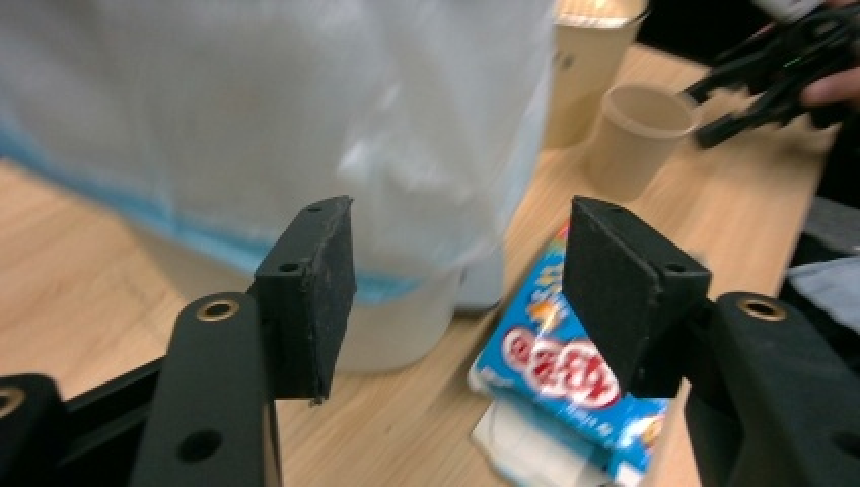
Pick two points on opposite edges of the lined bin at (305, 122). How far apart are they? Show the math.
Physical size: about 16.4 cm
Edge pixels: (69, 186), (526, 186)
Size in pixels = 526 - 69 = 457 px
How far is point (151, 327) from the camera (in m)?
0.306
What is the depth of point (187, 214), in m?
0.154
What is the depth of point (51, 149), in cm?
14.1
